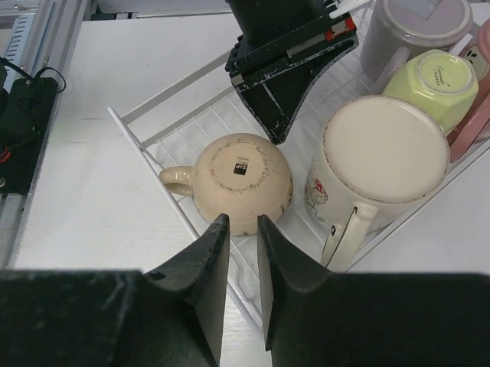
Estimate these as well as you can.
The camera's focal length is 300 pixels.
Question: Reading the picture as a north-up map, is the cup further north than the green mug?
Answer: No

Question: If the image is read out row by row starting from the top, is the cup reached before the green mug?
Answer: No

